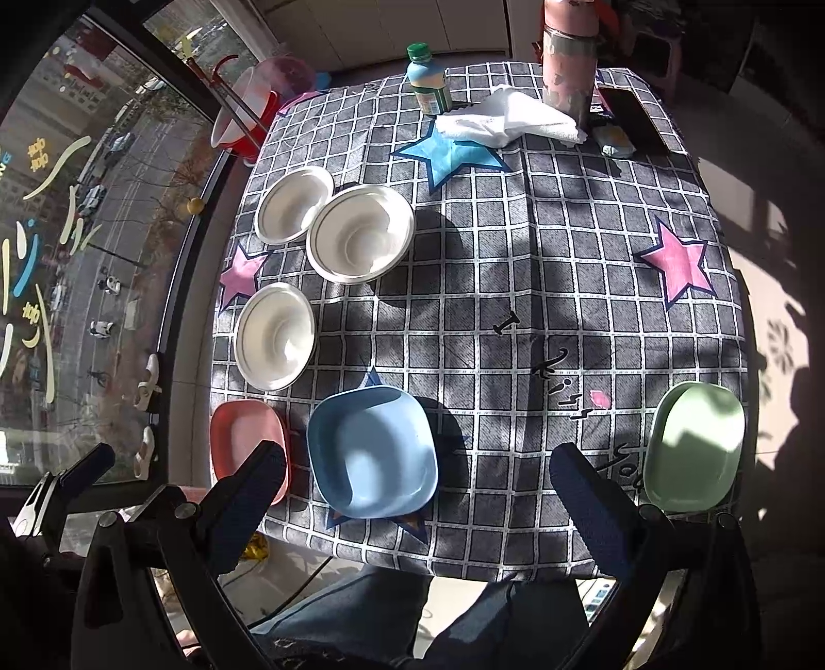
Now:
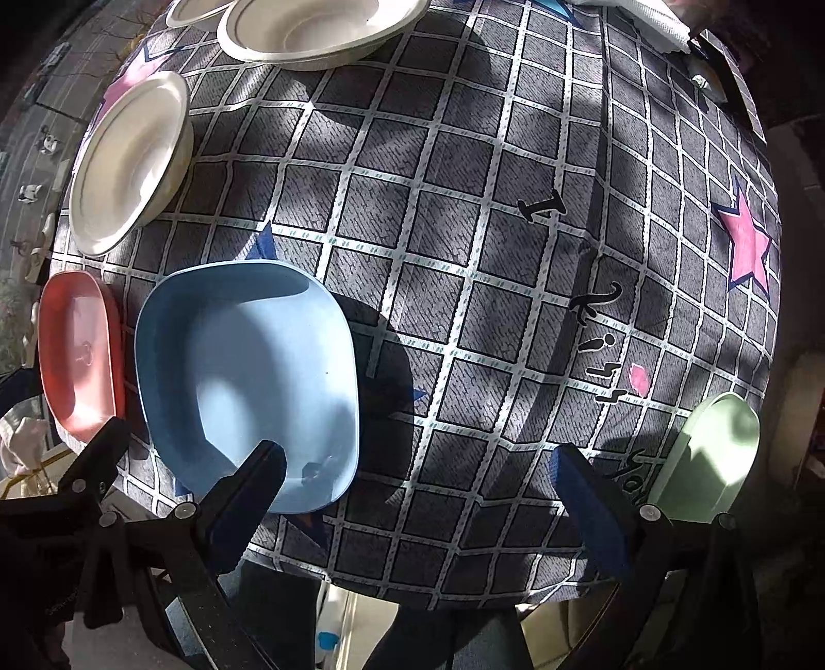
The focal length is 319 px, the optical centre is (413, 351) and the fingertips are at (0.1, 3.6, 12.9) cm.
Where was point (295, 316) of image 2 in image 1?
[396, 410]
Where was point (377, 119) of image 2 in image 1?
[413, 300]
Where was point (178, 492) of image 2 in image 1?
[330, 526]
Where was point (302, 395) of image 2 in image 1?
[406, 450]
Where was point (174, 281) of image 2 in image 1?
[326, 403]
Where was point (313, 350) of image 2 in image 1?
[408, 426]
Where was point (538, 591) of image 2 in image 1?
[578, 563]
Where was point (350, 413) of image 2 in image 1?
[432, 455]
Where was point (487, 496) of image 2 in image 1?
[516, 490]
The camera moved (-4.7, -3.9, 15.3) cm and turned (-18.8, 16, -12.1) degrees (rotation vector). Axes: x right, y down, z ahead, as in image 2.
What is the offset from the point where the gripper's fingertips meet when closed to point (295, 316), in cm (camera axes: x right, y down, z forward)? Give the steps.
Same point in image 1: (396, 410)
Lens distortion: too large to triangulate
Depth by eye ~ 15.4 cm
Right of the camera ~ -6.0 cm
Down from the camera ~ -1.8 cm
Offset = (right, down, depth) - fingertips = (-6.0, -1.8, 15.4) - (0.1, 3.6, 12.9) = (-6.1, -5.4, 2.5) cm
Would closing now pinch that exact spot? no
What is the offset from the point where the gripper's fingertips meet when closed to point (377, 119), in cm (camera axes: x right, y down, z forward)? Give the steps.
Same point in image 1: (413, 300)
Lens distortion: too large to triangulate
Depth by eye ~ 14.1 cm
Right of the camera ~ -2.0 cm
Down from the camera ~ -12.8 cm
Offset = (right, down, depth) - fingertips = (-2.0, -12.8, 14.1) - (0.1, 3.6, 12.9) = (-2.1, -16.4, 1.2) cm
Would closing now pinch that exact spot? no
